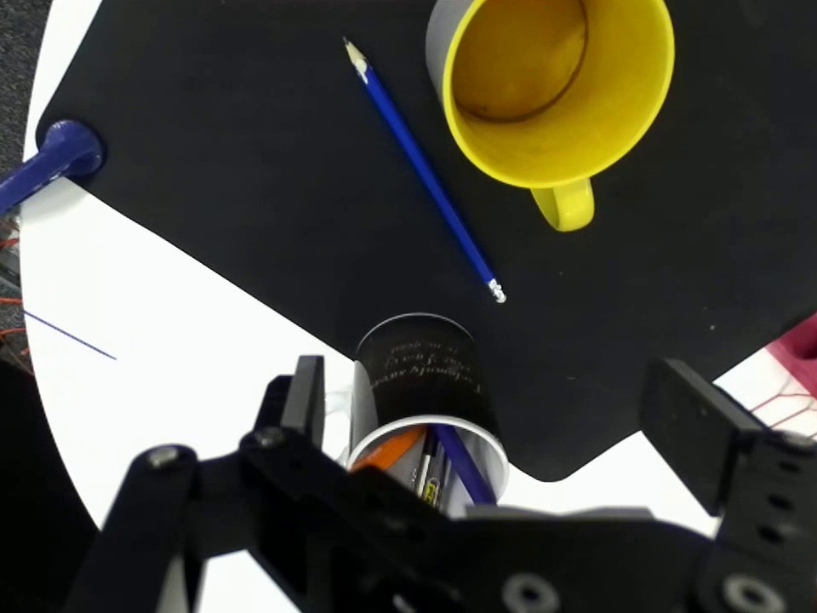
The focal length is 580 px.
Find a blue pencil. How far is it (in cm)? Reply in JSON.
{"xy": [373, 86], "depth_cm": 29.9}
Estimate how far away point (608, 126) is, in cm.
23.8
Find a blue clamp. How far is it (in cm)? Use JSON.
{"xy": [71, 151], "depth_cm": 31.5}
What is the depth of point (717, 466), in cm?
12.4
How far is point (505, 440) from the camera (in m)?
0.440
